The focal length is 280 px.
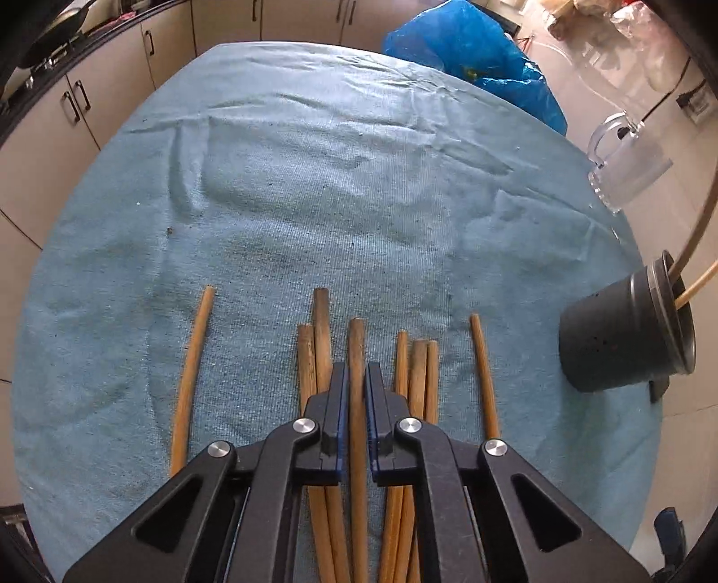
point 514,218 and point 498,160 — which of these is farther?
point 498,160

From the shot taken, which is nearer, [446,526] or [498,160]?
[446,526]

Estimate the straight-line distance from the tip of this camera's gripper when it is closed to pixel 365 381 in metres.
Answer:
0.023

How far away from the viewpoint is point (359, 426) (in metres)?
0.118

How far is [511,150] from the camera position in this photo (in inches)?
9.16

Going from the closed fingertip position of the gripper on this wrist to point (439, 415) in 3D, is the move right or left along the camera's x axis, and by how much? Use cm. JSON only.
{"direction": "right", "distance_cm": 4.3}

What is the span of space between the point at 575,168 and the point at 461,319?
35.6cm

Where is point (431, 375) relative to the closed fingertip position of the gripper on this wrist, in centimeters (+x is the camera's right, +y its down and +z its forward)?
(3.9, 0.3, 0.3)

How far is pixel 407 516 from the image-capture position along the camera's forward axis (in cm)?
10.5

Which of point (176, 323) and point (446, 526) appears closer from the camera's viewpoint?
point (446, 526)

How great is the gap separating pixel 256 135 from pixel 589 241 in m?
0.335

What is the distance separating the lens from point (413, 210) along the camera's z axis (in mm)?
170

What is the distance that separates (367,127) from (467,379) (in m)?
0.199

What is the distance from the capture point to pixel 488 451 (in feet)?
0.203

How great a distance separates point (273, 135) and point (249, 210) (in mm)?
74

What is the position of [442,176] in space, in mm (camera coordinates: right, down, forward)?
(66, -95, 189)

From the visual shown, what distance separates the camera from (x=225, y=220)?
14.3cm

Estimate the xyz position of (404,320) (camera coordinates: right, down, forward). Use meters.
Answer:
(0.025, 0.011, 0.143)

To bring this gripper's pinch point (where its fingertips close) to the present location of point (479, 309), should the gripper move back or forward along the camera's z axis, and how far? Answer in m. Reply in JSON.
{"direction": "forward", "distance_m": 0.025}

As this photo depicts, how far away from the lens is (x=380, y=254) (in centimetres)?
15.4

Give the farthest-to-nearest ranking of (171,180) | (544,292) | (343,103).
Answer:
1. (343,103)
2. (544,292)
3. (171,180)

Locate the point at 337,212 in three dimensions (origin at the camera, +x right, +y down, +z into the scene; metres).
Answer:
(-0.011, -0.052, 0.158)

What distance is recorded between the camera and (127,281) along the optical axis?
11.8 cm

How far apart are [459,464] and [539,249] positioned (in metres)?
0.193

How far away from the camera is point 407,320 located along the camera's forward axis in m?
0.144

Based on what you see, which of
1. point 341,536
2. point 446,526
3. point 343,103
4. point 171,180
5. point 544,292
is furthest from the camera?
point 343,103

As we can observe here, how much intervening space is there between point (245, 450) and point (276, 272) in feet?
0.301
